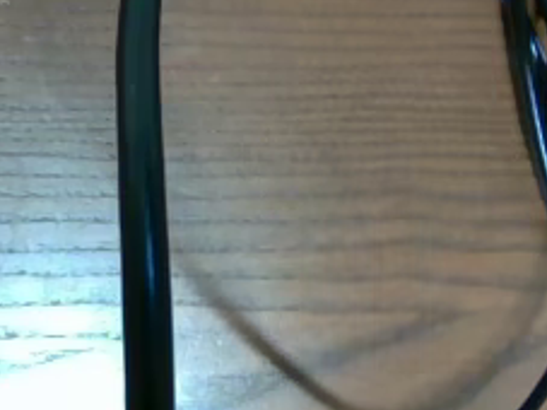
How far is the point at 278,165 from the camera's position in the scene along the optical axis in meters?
0.23

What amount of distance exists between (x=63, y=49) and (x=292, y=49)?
0.204ft

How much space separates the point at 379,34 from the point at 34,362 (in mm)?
134

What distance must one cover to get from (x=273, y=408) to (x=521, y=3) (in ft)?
0.46

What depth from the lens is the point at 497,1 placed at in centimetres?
23.3

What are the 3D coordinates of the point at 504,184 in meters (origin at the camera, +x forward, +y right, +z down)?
(0.253, 0.069, -0.006)

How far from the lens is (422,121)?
0.776 ft

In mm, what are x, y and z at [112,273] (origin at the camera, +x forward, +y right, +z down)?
(219, -46, 20)

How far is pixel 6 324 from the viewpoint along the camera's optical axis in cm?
21.2

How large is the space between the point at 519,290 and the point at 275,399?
0.09 metres

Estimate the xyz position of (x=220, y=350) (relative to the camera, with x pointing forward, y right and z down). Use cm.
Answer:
(23.8, -1.7, 4.4)

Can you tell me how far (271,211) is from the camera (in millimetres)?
229

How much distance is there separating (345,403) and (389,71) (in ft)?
0.35

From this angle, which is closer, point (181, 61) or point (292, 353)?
point (181, 61)

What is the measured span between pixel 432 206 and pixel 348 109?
4.3 cm

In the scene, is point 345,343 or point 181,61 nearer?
point 181,61

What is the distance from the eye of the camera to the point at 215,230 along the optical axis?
225 millimetres

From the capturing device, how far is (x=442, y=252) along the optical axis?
25.3 centimetres

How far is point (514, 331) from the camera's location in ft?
0.90

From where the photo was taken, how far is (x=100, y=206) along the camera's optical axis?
0.693 ft
